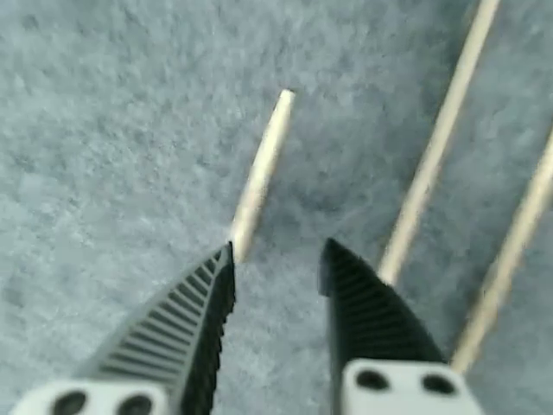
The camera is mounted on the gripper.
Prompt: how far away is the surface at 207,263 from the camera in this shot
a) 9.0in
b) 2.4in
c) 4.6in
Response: c

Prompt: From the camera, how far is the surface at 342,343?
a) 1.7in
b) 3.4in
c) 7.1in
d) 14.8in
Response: b

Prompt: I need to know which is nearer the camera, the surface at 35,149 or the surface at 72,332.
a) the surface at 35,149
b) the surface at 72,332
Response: a

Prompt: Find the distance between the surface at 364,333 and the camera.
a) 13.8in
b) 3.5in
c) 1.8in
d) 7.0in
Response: b

